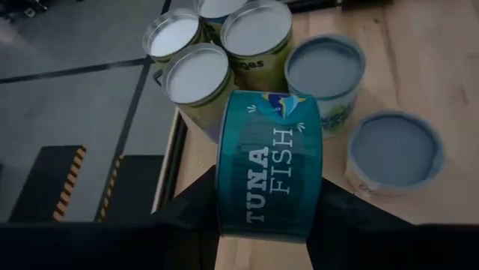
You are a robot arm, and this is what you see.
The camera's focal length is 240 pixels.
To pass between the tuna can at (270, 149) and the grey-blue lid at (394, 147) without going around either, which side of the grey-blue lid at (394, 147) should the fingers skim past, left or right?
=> left
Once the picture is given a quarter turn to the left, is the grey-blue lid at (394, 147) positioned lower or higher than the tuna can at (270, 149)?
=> higher
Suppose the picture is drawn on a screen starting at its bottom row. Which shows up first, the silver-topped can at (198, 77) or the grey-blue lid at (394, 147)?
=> the grey-blue lid
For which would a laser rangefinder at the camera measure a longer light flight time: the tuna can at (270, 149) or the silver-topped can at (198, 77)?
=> the silver-topped can
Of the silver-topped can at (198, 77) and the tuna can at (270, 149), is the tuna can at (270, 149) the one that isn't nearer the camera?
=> no
